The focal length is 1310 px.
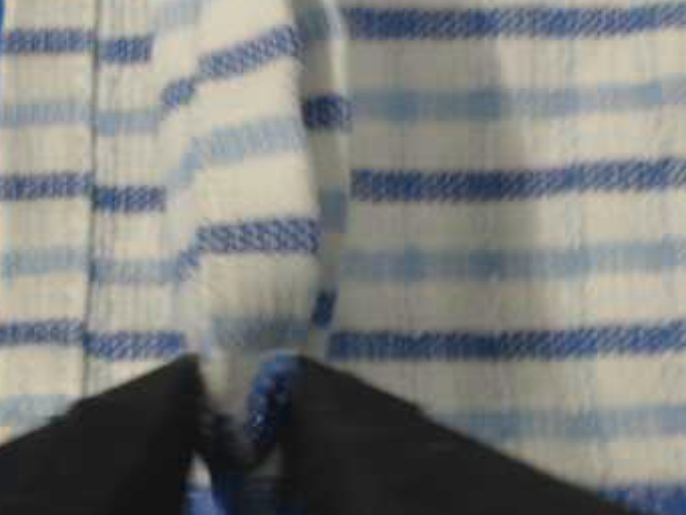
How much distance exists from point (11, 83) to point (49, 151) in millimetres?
13

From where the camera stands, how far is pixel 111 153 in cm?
21.7

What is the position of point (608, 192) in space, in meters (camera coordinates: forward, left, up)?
(0.215, -0.043, 0.010)

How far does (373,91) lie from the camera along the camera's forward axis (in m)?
0.222

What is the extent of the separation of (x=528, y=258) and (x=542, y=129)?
0.023 meters

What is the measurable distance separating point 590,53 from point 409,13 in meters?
0.031

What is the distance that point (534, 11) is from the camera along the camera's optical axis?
226mm

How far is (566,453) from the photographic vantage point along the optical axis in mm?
201

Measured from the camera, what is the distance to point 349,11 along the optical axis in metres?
0.226

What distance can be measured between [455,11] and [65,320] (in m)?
0.084

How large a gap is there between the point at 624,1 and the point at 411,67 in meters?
0.037

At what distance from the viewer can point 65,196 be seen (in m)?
0.213

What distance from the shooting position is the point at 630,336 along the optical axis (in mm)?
206

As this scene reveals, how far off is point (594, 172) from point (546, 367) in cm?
3.4

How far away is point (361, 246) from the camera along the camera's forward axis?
0.703 feet

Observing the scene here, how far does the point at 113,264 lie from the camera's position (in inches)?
8.35

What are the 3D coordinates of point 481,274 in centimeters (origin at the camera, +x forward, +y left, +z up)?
(21.2, -2.2, -0.3)

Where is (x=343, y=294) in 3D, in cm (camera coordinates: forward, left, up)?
(21.2, 0.0, -0.6)
